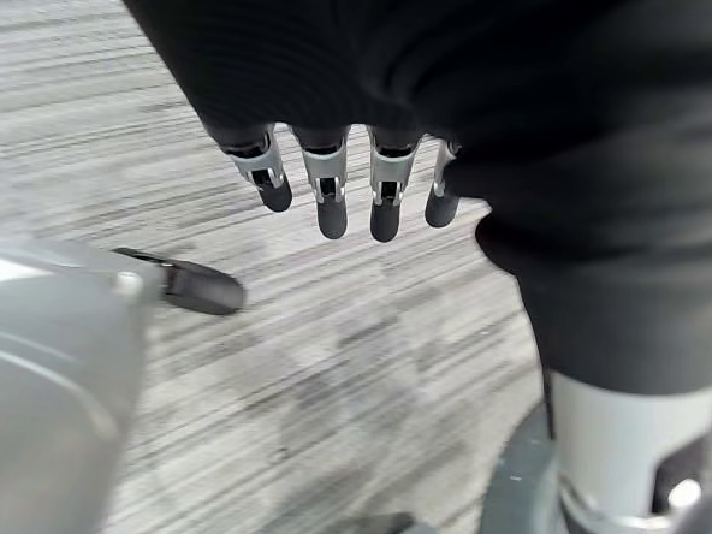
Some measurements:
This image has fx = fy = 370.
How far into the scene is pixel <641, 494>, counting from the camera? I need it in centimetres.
Estimated at 7.6 centimetres.
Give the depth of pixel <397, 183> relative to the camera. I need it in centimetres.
Estimated at 15.8 centimetres.
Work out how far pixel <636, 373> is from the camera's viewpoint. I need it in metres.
Looks like 0.063 metres.
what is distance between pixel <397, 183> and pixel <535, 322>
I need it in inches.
About 3.7 inches.
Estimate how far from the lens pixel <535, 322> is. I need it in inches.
Approximately 3.1 inches.
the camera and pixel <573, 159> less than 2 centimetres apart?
No
